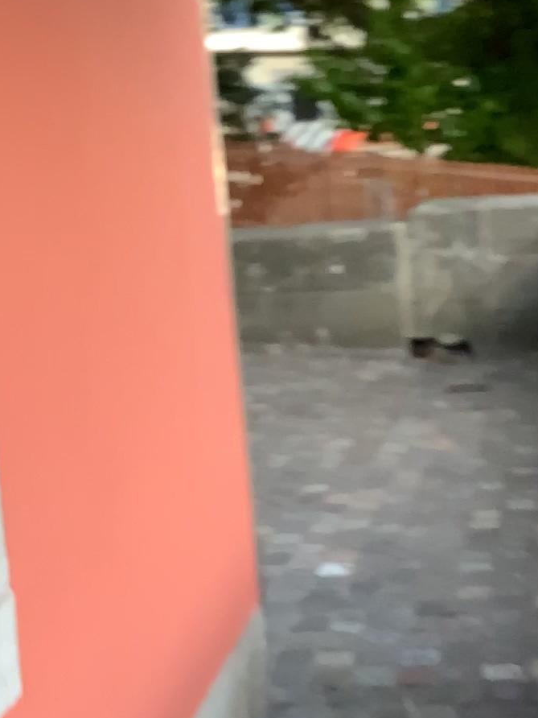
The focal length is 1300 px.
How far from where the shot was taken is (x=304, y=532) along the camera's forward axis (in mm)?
4145

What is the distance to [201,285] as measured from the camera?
2.24 m

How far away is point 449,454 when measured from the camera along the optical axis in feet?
16.2

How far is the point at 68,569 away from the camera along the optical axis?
1.89m

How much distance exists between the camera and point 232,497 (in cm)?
272

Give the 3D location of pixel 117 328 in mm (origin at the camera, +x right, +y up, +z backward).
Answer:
(-236, 50, -2049)

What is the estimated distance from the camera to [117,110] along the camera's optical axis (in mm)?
2105

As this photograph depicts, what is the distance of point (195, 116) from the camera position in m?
2.16

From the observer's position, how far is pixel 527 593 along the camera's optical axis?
3.49 meters

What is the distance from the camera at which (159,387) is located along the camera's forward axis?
7.08ft
